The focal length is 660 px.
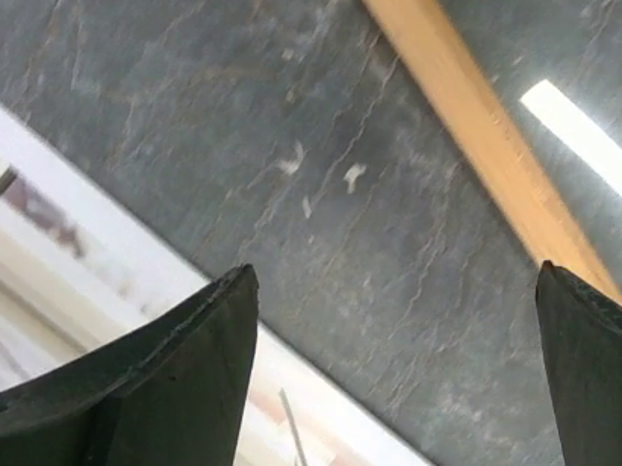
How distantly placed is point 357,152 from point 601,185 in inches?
3.74

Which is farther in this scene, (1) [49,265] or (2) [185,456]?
(1) [49,265]

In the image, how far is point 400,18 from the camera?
0.776ft

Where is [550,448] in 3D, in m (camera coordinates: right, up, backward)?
(0.101, -0.091, -0.268)

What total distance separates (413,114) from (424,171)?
2.2 cm

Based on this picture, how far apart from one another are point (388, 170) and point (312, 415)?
0.350ft

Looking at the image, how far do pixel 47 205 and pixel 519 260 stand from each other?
18.8 centimetres

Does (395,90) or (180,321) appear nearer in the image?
(180,321)

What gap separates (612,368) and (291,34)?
187mm

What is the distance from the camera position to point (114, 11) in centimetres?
25.6

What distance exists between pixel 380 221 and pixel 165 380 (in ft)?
0.558

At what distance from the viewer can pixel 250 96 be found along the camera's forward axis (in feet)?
0.836

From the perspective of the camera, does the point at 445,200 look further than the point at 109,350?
Yes

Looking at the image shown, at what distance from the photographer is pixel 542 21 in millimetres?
229

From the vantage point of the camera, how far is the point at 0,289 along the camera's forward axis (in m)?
0.284

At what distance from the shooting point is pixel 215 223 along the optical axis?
26.9 cm

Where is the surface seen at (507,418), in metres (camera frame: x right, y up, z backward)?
(0.082, -0.077, -0.268)

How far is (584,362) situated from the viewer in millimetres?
108

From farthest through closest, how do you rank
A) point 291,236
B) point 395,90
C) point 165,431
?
point 291,236, point 395,90, point 165,431

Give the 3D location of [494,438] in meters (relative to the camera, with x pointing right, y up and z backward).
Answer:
(0.077, -0.086, -0.271)

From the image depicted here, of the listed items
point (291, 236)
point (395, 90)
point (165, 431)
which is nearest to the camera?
point (165, 431)

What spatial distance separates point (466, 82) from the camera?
238 mm

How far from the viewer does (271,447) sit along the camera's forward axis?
0.282m
